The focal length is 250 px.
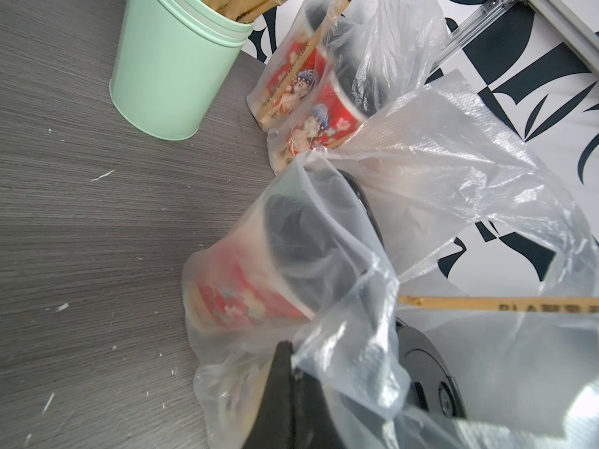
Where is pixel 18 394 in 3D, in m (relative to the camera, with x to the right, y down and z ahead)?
(-0.174, 0.099, 0.151)

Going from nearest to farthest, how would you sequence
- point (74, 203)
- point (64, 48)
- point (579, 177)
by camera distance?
1. point (74, 203)
2. point (64, 48)
3. point (579, 177)

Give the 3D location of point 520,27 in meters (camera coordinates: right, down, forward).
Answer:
(0.513, -0.430, 0.592)

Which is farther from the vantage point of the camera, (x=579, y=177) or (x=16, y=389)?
(x=579, y=177)

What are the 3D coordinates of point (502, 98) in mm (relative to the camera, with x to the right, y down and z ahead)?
(485, -285, 617)

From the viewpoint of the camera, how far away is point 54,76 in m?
0.236

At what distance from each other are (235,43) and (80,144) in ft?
0.569

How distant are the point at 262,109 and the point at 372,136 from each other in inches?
10.63

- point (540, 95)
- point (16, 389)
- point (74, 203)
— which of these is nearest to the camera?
point (16, 389)

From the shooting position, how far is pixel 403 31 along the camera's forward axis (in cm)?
26.8

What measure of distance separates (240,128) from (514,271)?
0.665 meters

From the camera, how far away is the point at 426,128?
159 mm

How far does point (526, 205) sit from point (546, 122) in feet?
2.003

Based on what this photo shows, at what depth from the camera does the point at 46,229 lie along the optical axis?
0.618 ft

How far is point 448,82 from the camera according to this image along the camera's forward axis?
6.15 inches

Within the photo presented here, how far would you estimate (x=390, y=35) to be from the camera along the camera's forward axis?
0.879ft

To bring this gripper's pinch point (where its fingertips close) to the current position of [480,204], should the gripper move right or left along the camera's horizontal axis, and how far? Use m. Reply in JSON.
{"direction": "right", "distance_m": 0.113}

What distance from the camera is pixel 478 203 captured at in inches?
6.17

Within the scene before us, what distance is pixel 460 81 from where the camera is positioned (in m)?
0.155

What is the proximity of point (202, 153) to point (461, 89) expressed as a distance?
282 mm

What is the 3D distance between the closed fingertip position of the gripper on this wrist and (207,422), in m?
0.168

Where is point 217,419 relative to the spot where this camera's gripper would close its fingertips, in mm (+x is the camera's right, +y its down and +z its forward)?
(-61, 96, 103)

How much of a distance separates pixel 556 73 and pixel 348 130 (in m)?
0.571

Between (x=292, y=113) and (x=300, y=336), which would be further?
(x=292, y=113)

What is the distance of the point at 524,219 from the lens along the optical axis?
155 millimetres

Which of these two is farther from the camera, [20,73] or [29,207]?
[20,73]

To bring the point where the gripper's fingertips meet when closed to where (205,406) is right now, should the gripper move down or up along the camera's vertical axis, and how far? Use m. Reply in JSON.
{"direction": "down", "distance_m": 0.093}
